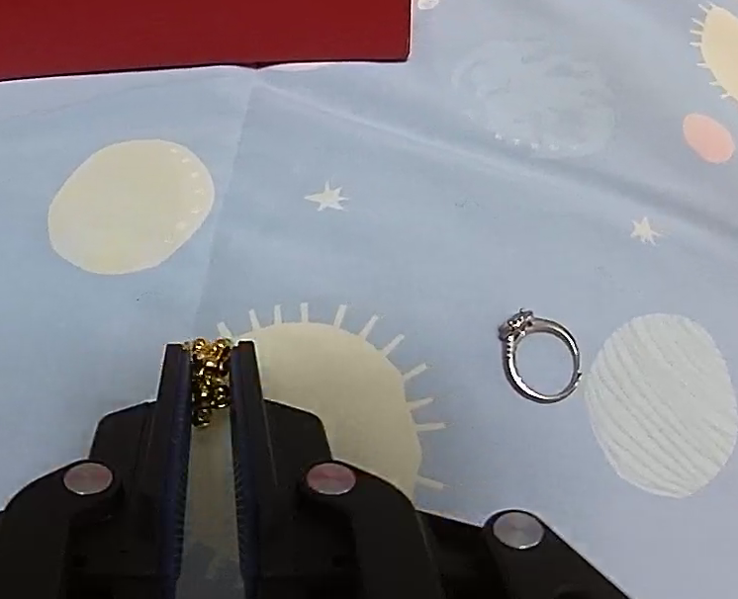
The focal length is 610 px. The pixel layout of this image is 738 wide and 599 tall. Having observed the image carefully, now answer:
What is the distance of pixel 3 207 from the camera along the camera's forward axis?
0.17m

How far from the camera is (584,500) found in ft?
0.44

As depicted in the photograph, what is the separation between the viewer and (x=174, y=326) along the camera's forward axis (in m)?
0.15

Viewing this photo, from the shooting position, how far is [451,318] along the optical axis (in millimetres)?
154

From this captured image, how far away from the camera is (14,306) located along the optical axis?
150mm

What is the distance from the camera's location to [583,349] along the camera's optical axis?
15.1 centimetres

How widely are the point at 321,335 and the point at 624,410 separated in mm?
80

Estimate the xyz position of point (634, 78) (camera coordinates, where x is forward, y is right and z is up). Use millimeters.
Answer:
(193, 99, 72)

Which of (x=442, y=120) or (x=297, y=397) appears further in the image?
(x=442, y=120)

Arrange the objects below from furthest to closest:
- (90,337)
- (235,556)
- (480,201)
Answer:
(480,201), (90,337), (235,556)

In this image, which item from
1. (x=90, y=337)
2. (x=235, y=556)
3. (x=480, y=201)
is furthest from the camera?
(x=480, y=201)

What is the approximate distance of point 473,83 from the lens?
190mm

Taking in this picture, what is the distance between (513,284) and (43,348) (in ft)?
0.41

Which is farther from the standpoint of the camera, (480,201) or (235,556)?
(480,201)

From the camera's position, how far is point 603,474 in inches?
5.37

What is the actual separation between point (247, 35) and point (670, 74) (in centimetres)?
15.4

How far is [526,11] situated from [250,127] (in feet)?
0.38

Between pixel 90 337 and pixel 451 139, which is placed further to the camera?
pixel 451 139

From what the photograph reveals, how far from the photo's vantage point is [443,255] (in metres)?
0.16

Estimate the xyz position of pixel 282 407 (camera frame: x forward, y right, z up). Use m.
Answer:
(0.104, -0.014, -0.019)

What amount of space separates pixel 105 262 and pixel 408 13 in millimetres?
119

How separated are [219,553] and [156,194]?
103 mm

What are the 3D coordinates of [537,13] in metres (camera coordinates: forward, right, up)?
(0.206, 0.069, 0.102)
